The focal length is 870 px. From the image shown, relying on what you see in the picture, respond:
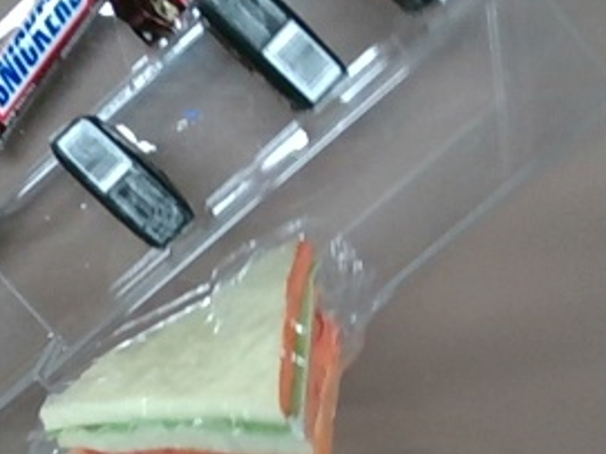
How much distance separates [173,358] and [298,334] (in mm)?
53

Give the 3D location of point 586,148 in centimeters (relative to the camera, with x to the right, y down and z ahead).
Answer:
(17.2, -4.7, 56.3)

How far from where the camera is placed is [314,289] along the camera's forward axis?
0.382 metres

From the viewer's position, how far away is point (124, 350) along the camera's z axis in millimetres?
382

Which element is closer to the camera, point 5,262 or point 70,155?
point 70,155

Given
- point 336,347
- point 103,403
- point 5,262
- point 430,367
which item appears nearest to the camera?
point 103,403

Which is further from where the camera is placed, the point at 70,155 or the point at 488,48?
the point at 488,48

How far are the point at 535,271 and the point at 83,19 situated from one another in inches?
12.54

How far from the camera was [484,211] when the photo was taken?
1.832 ft

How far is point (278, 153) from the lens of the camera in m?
0.538

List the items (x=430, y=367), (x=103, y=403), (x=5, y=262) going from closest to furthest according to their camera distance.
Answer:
(x=103, y=403) → (x=5, y=262) → (x=430, y=367)

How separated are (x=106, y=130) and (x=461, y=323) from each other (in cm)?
28.0

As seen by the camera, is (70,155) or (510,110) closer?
(70,155)

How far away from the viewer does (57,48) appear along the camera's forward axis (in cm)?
47.9

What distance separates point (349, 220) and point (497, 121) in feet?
0.352

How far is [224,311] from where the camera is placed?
0.363 metres

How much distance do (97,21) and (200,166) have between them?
0.351 ft

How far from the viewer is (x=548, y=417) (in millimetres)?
582

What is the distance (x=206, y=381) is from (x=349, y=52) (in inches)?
10.92

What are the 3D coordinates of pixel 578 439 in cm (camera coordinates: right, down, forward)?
(17.9, 14.0, 58.6)

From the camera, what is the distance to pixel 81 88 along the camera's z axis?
52.1cm

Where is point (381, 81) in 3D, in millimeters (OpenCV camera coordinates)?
(44, -84, 522)

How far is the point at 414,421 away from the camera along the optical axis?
575 mm
